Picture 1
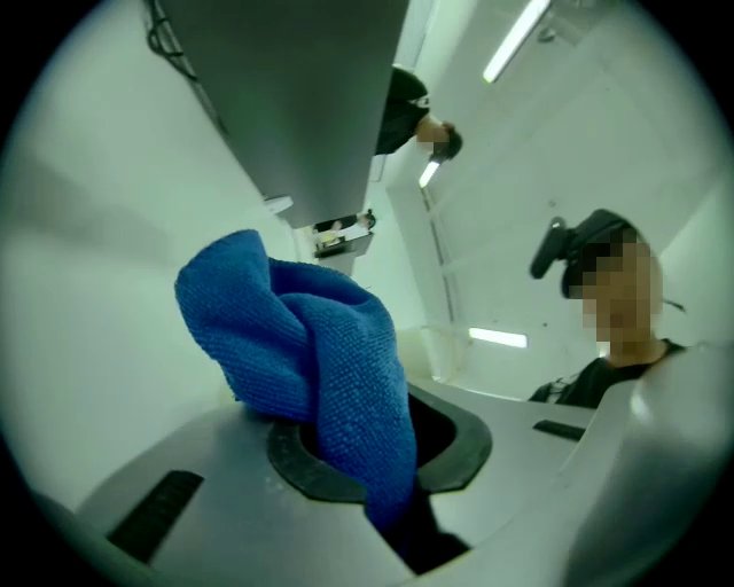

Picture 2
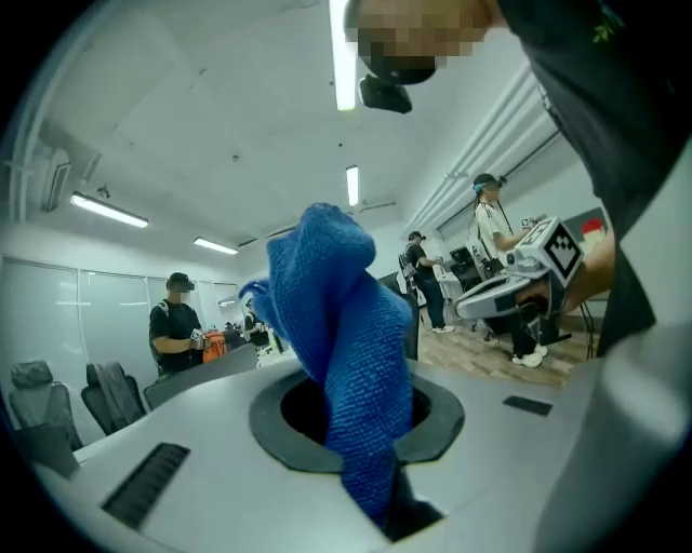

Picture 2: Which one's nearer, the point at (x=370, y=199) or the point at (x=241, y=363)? the point at (x=241, y=363)
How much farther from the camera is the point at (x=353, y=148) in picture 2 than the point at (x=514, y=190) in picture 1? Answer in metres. 0.55 m
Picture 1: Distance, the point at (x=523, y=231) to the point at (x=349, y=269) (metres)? 2.36 m
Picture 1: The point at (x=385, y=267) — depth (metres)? 3.54 m
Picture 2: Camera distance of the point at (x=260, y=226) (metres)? 3.64 m
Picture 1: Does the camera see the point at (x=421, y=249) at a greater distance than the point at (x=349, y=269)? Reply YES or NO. YES
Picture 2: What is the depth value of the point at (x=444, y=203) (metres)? 2.43 m
